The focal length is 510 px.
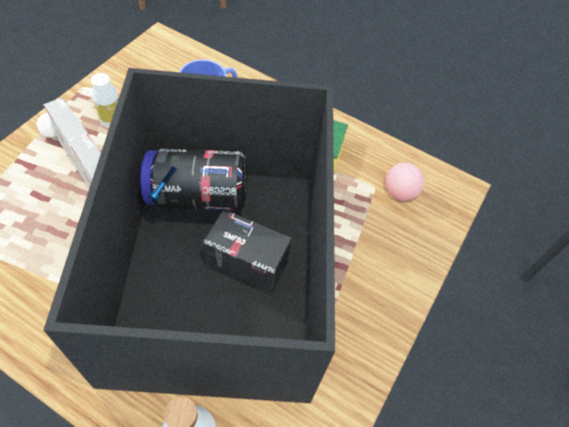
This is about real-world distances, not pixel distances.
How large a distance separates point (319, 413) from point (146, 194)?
39.6 cm

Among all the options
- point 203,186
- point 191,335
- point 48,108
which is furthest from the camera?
point 48,108

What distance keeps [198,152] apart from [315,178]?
0.622 ft

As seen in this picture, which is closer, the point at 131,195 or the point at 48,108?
the point at 131,195

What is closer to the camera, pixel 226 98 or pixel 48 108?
pixel 226 98

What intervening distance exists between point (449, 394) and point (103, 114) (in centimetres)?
123.6

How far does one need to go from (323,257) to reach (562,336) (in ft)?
4.531

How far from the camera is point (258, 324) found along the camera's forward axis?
30.31 inches

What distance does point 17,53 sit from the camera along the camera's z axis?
7.179 ft

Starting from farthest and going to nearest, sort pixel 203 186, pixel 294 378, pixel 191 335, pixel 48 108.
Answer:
pixel 48 108 → pixel 203 186 → pixel 294 378 → pixel 191 335

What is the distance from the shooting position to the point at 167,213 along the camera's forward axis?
2.845ft

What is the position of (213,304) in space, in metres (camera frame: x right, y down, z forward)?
(-0.109, 0.140, 0.781)

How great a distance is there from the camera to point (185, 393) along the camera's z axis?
702 mm

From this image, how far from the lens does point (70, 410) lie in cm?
68.6

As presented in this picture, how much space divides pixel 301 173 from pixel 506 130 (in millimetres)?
1557

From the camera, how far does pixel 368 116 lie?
2138 millimetres

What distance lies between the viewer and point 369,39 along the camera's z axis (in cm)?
242.2

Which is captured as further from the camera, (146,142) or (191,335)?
(146,142)

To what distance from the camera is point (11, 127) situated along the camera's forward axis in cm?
196.2

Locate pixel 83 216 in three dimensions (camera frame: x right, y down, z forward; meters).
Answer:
(-0.235, 0.004, 0.599)

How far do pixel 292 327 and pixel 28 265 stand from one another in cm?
42.3

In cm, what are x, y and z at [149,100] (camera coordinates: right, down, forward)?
(-20.7, -17.3, 78.4)

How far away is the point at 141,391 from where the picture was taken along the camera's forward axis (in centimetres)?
70.4
